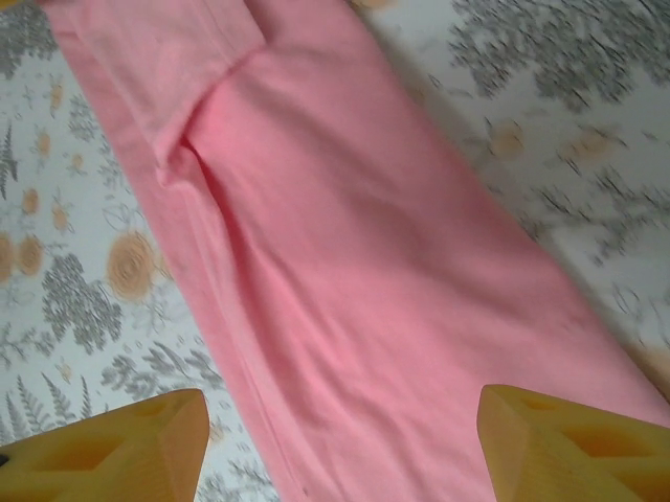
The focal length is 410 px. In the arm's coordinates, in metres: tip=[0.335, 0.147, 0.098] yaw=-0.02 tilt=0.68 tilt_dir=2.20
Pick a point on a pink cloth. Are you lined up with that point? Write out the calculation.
Pink cloth: pixel (361, 288)
Going straight down, the gripper lands at: (429, 351)
Error right in the image ≈ -0.030 m
Error up in the image ≈ 0.026 m
Image right, in the arm's axes = (cos(yaw), sin(yaw)) = (cos(-0.02), sin(-0.02)) = (1.000, -0.020)
Image up, in the arm's axes = (-sin(yaw), cos(yaw)) = (0.020, 1.000)
Move = error right × image right + error up × image up = -0.030 × (1.000, -0.020) + 0.026 × (0.020, 1.000) = (-0.029, 0.027) m
Target = tip + move = (0.335, 0.147) + (-0.029, 0.027) = (0.306, 0.174) m
Length of the move = √((-0.029)² + 0.027²) = 0.040 m
Lined up (within 0.02 m)? 0.040 ≥ 0.02, so no
